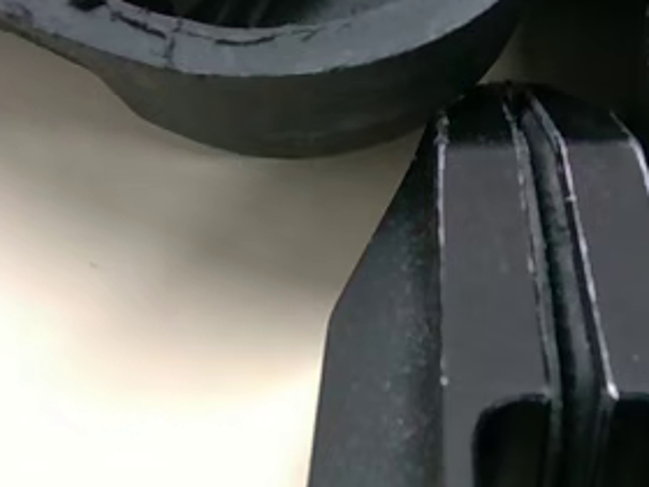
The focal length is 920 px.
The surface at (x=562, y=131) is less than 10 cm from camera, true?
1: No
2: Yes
2
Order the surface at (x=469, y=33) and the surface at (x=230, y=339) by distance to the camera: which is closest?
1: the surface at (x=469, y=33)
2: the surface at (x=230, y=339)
1
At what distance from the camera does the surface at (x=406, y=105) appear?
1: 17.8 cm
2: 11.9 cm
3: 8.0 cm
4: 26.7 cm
3
